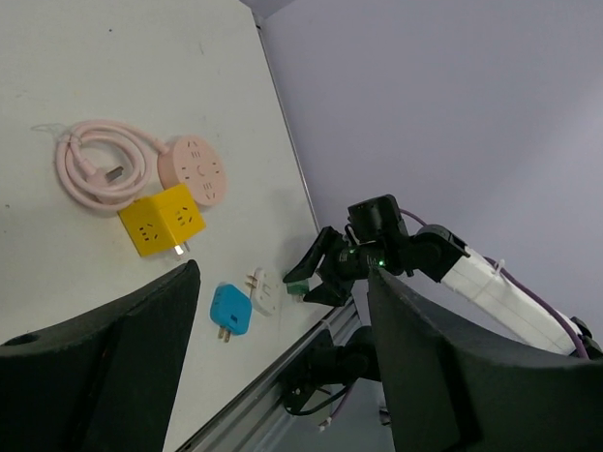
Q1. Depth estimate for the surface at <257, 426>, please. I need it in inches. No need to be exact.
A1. 21

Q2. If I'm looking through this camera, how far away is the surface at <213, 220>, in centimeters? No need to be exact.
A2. 55

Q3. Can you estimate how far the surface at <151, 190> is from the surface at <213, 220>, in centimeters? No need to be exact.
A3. 11

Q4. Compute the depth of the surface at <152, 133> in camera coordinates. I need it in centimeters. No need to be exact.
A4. 49

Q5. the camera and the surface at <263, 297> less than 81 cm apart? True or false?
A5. True.

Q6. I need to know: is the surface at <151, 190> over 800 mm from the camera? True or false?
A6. False.

